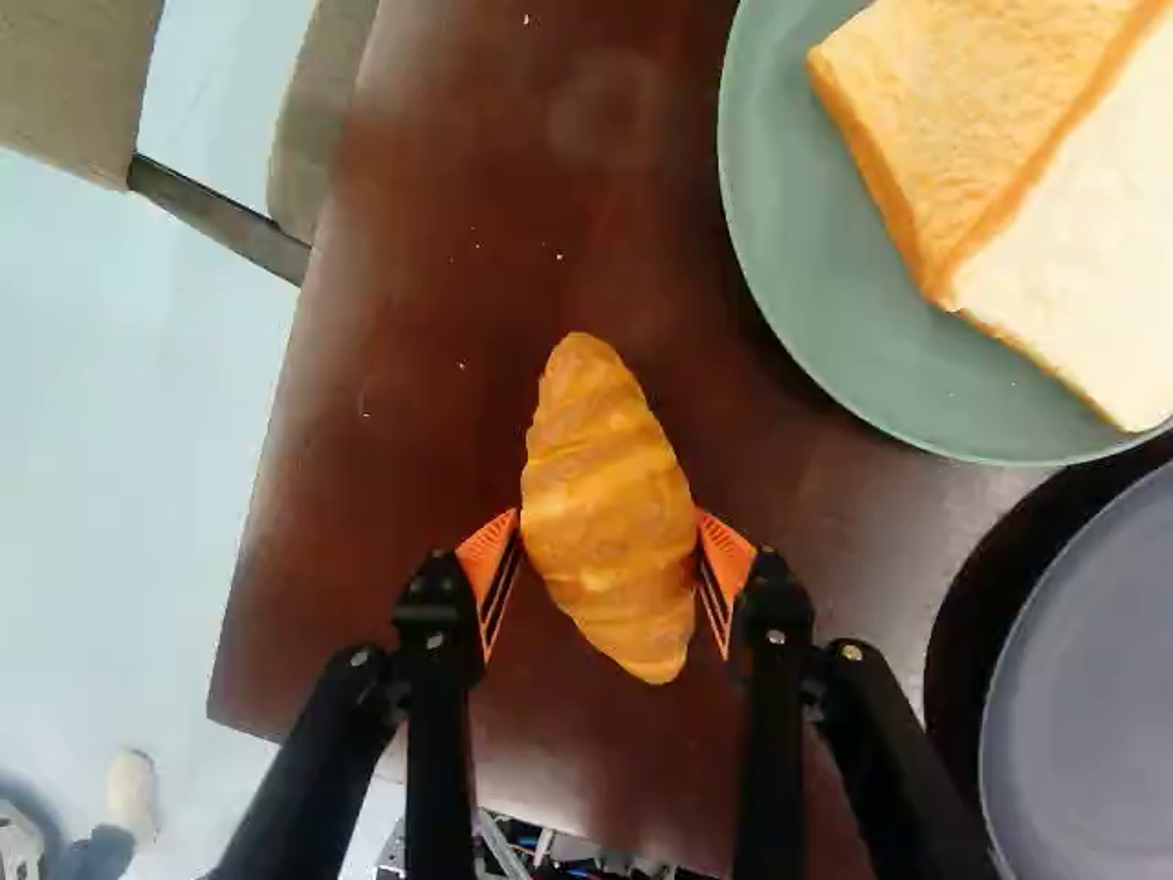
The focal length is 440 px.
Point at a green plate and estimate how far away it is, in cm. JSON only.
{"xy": [906, 365], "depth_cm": 18.2}
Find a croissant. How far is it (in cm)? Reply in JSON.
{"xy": [609, 517], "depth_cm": 15.2}
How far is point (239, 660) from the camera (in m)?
0.207
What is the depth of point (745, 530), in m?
0.196
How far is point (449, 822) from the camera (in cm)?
8.2
